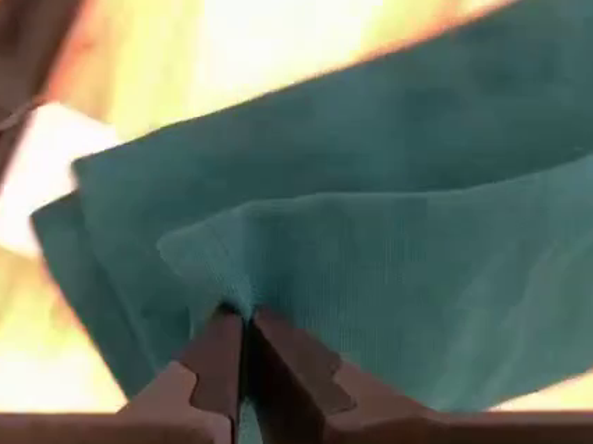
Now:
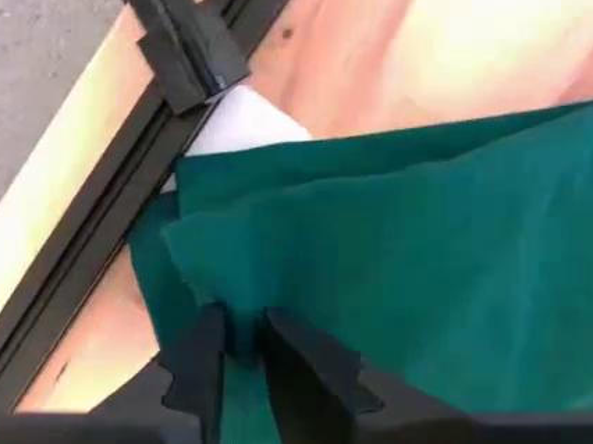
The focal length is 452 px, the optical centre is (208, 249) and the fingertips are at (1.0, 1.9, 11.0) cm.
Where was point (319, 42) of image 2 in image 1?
[120, 48]
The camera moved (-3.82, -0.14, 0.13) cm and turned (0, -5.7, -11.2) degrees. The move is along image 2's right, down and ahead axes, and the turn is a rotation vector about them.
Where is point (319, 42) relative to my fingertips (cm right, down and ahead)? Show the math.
In image 1: (120, 48)
Lens distortion: small
Corrected for the turn = (120, 48) rotated by (0, 5.7, 11.2) degrees = (206, 41)
Parallax in x = 206 − 319 = -113 px
Pixels from centre = 206 − 208 = -2 px
Depth = (focal length × move right − pixels from centre × move ahead) / parallax = (452 × (-3.82) − (-2) × 0.13) / (-113) = (-1726.64 − (-0.26)) / (-113) = -1726.38 / (-113) = 15.3 cm
Right of the camera = (x − centre x) × depth / focal length = (319 − 208) × 15.3 / 452 = 3.8 cm
Down from the camera = (y − centre y) × depth / focal length = (42 − 249) × 15.3 / 452 = -7.0 cm
Offset = (right, down, depth) − fingertips = (3.8, -7.0, 15.3) − (1.0, 1.9, 11.0) = (2.8, -8.9, 4.3) cm
Between the fingers? no
